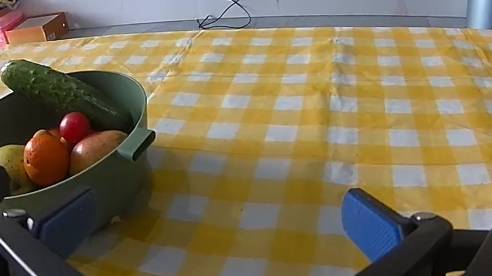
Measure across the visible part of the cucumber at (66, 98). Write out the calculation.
True size ≈ 3.7 cm
Endpoints: (59, 114), (76, 79)
Size in the image = √((76 − 59)² + (114 − 79)²) = 39 px
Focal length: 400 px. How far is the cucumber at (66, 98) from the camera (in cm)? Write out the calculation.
Distance = focal length × true size ÷ size in the image = 400 × 3.7 ÷ 39 = 37.9 cm
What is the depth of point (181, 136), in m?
0.42
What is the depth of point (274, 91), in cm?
46.9
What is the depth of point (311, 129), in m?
0.40
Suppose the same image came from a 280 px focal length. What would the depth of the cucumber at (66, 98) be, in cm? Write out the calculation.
Distance = focal length × true size ÷ size in the image = 280 × 3.7 ÷ 39 = 26.6 cm
